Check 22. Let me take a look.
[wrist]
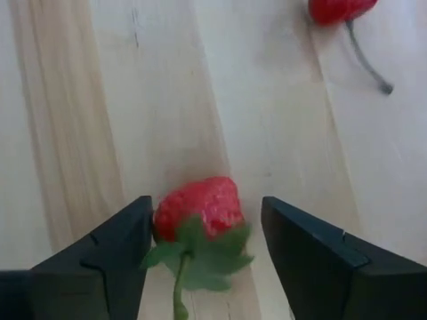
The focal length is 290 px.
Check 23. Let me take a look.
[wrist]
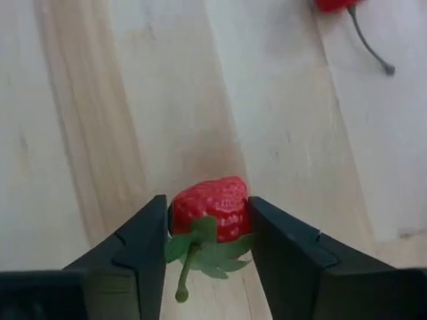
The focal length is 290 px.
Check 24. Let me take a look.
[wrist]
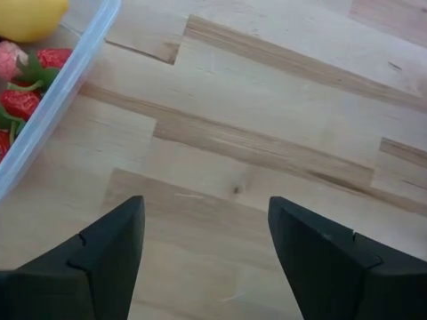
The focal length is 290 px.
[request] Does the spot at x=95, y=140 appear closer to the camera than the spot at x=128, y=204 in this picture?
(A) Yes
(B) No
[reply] (B) No
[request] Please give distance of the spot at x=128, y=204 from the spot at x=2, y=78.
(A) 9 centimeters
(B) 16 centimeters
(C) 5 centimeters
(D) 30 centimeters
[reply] (B) 16 centimeters
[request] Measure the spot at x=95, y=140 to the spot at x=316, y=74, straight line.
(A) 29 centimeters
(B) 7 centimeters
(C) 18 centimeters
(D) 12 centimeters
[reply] (C) 18 centimeters
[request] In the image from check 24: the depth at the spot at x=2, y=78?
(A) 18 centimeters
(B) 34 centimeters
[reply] (A) 18 centimeters
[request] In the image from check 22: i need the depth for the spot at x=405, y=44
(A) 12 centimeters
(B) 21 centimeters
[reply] (A) 12 centimeters
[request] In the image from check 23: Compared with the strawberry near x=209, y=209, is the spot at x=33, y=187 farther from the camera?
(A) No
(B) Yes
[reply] (B) Yes
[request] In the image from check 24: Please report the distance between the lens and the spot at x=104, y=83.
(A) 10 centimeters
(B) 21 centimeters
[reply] (B) 21 centimeters
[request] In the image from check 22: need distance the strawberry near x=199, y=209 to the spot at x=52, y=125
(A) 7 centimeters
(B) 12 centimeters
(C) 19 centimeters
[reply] (A) 7 centimeters
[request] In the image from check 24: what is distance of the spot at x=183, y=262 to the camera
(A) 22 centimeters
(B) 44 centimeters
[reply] (A) 22 centimeters
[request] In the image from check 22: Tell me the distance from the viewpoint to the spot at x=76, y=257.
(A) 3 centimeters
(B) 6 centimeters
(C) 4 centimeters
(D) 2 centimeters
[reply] (B) 6 centimeters
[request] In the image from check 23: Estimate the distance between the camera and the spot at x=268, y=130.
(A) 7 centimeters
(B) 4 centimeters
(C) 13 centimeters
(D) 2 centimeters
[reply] (C) 13 centimeters
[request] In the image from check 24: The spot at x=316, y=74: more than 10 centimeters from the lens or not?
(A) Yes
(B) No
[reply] (A) Yes
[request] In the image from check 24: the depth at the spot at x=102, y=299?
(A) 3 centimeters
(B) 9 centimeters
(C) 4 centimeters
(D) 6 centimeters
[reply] (D) 6 centimeters
